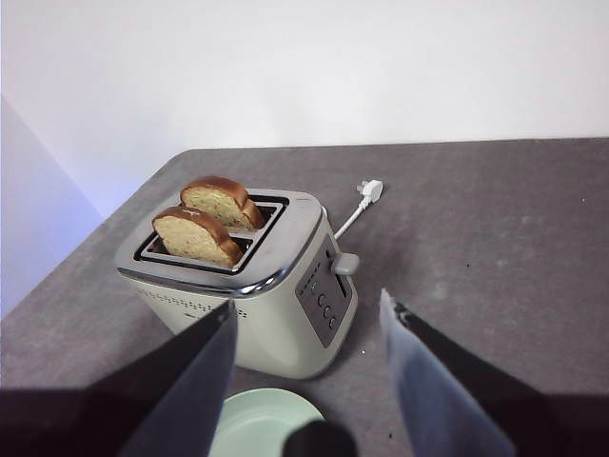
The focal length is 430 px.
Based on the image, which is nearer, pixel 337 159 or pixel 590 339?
pixel 590 339

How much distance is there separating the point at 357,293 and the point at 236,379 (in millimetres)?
189

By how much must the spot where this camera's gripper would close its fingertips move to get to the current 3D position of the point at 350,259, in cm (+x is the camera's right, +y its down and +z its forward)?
(4.1, 0.5, 34.1)

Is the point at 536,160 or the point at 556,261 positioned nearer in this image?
the point at 556,261

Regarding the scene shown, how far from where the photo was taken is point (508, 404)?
0.222ft

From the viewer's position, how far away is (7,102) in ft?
4.38

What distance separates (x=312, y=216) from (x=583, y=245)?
1.122 ft

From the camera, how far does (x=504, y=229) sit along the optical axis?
0.59m

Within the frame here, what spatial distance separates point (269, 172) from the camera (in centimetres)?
91.1

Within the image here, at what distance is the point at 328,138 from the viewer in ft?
2.98

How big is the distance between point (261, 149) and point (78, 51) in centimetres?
51.6

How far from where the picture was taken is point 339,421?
0.47m

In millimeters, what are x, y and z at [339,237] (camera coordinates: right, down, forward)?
(43, 17, 686)

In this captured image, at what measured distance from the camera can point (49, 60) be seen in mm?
1119

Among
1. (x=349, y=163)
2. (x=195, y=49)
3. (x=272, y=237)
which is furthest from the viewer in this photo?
(x=195, y=49)

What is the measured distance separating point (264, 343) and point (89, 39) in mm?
912

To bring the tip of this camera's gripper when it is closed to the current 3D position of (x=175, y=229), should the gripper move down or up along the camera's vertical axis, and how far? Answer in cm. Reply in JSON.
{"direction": "up", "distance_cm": 2.7}

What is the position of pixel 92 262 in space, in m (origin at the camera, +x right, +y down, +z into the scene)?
(-0.442, 0.071, 0.869)

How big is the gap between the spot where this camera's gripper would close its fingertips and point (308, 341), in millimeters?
349

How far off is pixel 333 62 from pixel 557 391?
617 millimetres

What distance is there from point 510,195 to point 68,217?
1.45 metres

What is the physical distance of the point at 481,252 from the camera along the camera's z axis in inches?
22.54

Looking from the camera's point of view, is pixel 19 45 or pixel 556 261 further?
pixel 19 45

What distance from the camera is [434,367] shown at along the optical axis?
0.299 feet

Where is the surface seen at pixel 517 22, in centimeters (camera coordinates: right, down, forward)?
(29.1, -29.1, 61.1)

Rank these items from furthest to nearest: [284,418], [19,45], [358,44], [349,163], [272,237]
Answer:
[19,45], [349,163], [358,44], [284,418], [272,237]

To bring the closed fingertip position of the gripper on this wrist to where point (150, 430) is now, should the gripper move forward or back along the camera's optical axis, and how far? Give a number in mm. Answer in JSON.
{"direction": "back", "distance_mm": 51}
